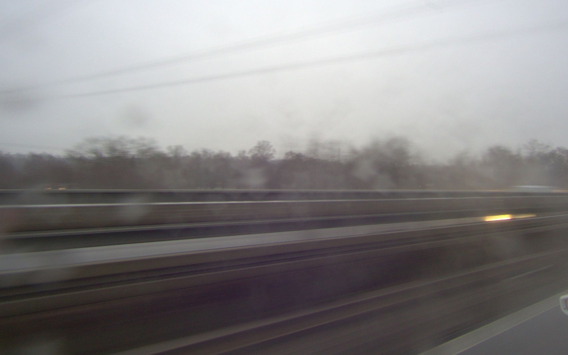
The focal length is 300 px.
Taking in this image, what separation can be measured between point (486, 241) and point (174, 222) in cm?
636

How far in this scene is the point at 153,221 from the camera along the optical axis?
2.65m

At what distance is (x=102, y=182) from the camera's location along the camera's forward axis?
3.52m

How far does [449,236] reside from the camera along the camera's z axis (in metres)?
4.71

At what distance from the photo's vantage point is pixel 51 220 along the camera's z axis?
2.31 metres

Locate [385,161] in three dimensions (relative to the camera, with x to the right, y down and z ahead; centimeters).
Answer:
(1028, -158, 3009)

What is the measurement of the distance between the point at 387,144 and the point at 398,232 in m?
27.9

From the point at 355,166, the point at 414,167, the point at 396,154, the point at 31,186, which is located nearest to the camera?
the point at 31,186

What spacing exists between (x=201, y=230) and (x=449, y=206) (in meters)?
4.16

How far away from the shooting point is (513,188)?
8.99m

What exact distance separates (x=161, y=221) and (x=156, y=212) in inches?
3.6

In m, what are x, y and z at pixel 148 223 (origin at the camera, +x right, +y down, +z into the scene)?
(-1.21, 0.39, 2.66)

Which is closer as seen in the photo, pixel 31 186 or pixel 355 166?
pixel 31 186

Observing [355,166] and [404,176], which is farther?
[404,176]

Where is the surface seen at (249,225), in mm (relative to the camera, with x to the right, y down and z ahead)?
(-520, 689, 4430)

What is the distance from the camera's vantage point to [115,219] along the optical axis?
98.8 inches

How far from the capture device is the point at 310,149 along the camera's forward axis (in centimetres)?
2724

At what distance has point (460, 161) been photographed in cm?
3664

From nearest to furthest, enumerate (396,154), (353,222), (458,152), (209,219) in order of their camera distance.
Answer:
(209,219), (353,222), (396,154), (458,152)

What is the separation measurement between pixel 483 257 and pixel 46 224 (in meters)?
6.28

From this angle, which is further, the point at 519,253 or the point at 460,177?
the point at 460,177

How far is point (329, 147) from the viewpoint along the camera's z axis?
27.4 meters

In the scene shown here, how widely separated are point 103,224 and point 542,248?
7891mm
